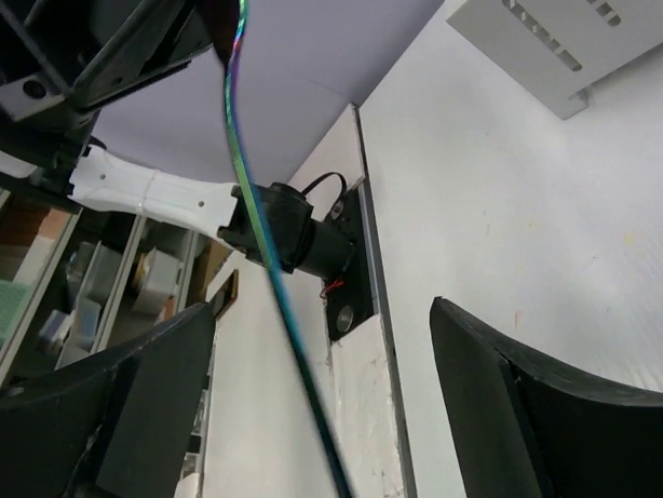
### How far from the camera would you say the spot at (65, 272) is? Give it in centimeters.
~201.5 cm.

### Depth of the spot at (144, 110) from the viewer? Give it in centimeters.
~68.6 cm.

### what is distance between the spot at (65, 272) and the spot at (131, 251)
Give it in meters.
~0.324 m.

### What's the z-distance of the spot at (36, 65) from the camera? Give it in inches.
~5.7 in.

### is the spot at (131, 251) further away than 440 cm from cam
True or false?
False.

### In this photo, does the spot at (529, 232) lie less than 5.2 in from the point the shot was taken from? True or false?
False.

